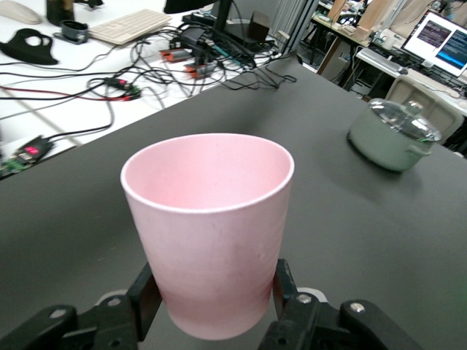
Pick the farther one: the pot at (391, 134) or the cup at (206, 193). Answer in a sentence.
It would be the pot.
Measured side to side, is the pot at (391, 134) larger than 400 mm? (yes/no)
no
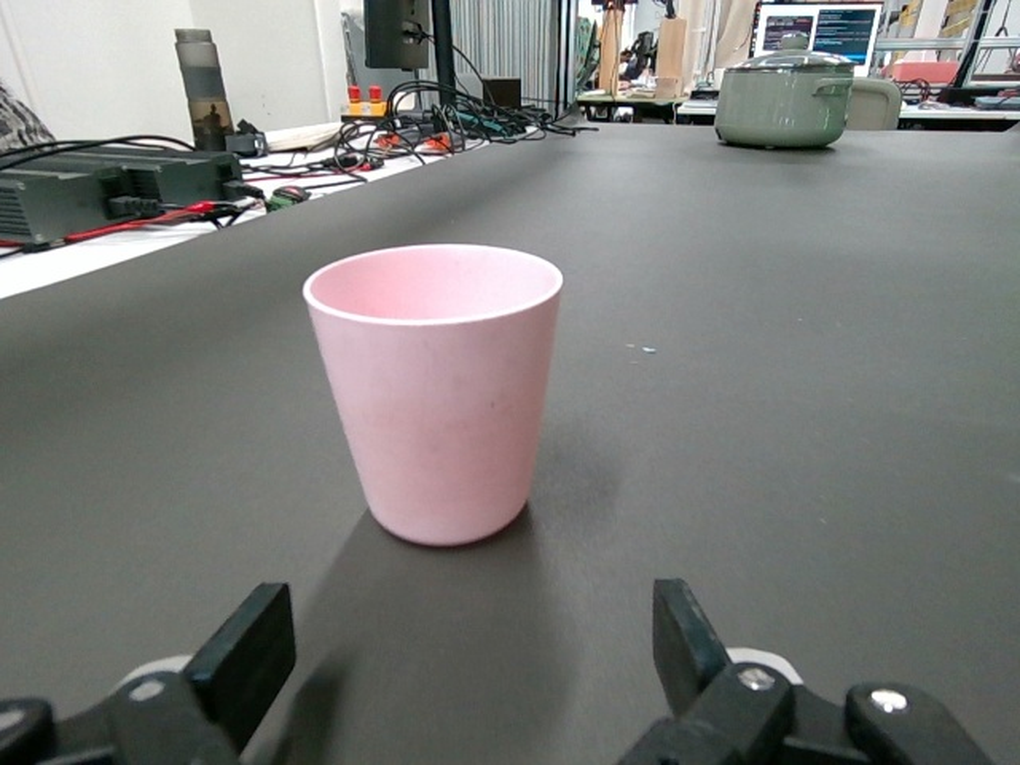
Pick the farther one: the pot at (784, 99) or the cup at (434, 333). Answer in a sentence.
It would be the pot.
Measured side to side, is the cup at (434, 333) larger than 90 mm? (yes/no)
no
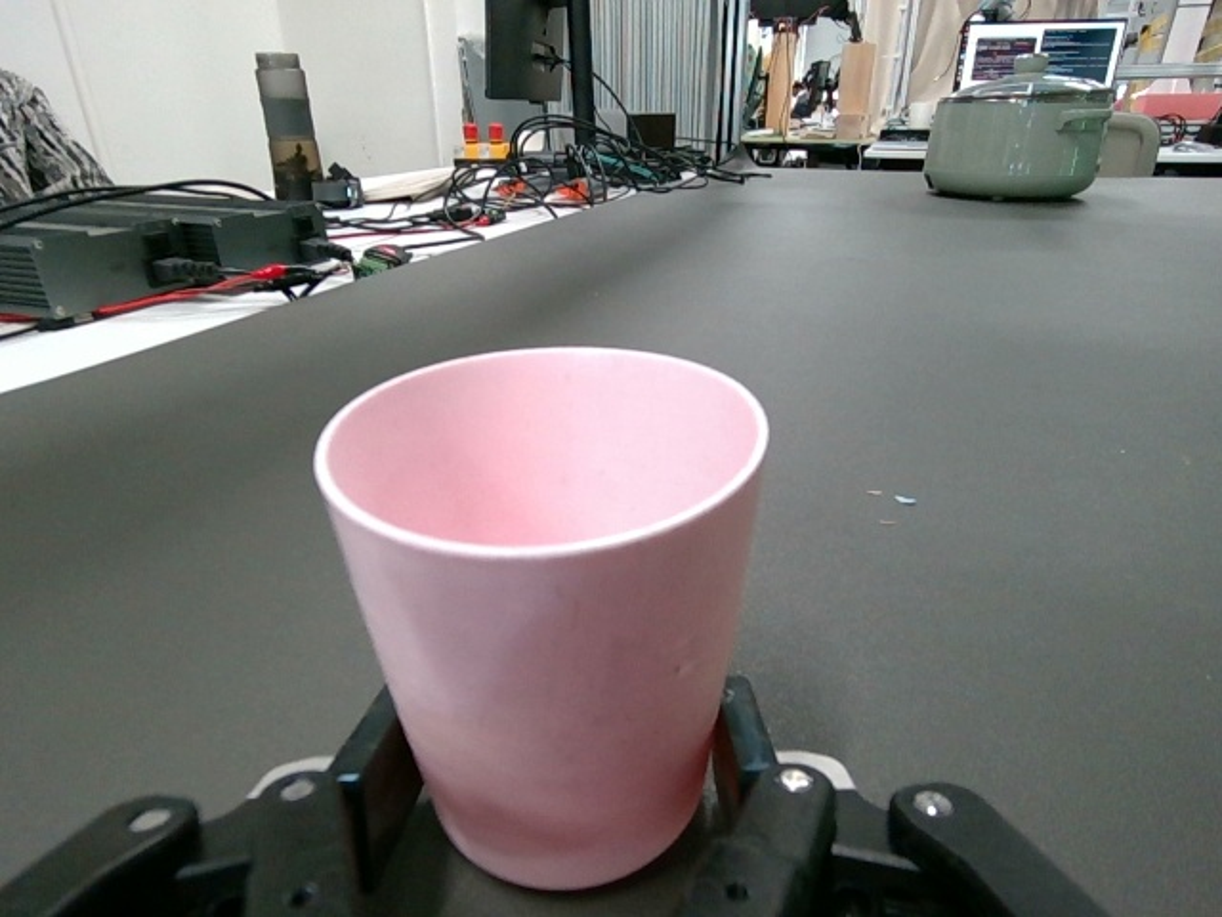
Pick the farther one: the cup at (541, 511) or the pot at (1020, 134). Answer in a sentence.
It would be the pot.
